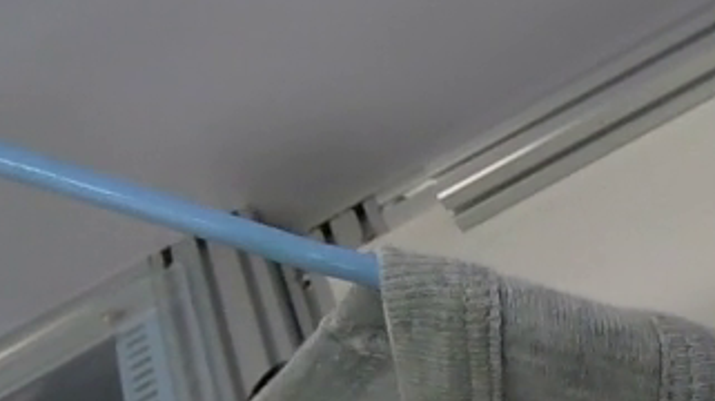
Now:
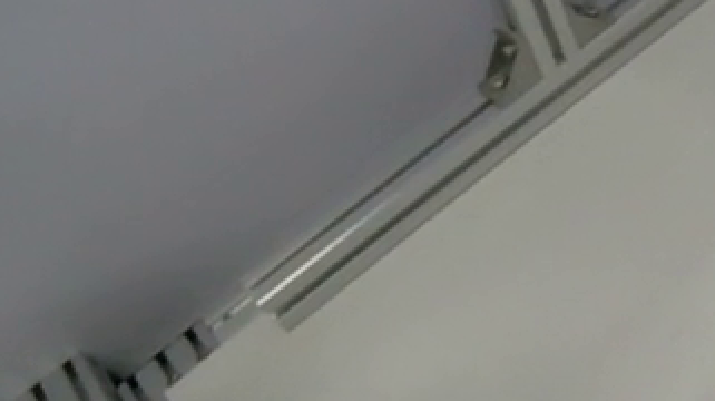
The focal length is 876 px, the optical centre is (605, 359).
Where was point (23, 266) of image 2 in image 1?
[208, 106]
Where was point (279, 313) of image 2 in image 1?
[459, 208]
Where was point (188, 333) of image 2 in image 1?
[357, 207]
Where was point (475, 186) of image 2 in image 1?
[698, 108]
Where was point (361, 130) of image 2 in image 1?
[583, 19]
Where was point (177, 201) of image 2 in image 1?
[374, 64]
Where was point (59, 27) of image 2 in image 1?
out of view
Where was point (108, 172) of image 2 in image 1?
[310, 20]
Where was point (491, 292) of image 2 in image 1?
[695, 236]
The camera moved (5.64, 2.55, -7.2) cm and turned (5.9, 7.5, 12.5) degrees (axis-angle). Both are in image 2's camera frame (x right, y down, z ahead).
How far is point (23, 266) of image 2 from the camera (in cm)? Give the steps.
Match in image 1: (208, 106)
Lens distortion: too large to triangulate
Depth by eye ≈ 62.9 cm
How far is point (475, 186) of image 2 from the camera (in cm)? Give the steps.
Match in image 1: (698, 108)
Lens distortion: small
Without the rotation = (698, 108) rotated by (-5.9, -7.5, -12.5) degrees = (538, 201)
Disparity in x = 538 - 475 = 63 px
Pixels from centre = 538 - 605 = -67 px
Depth = (focal length · move right - pixels from centre · move ahead) / disparity = (876 · 5.64 - (-67) · (-7.2)) / 63 = (4940.64 - 482.4) / 63 = 4458.24 / 63 = 70.8 cm
